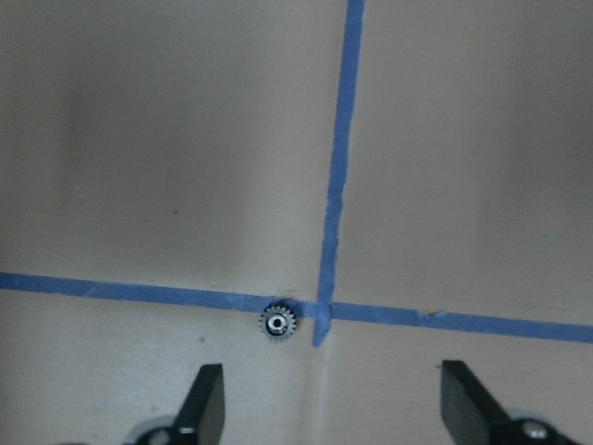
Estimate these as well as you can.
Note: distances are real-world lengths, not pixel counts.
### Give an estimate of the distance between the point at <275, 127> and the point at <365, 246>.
Approximately 3.4 in.

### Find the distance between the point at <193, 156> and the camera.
Depth: 10.0 in.

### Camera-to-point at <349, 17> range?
About 9.7 in.

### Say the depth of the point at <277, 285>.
Estimated at 10.0 in.

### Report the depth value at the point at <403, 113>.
Roughly 9.8 in from the viewpoint.

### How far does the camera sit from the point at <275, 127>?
Its depth is about 9.9 in.

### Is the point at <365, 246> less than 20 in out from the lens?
yes

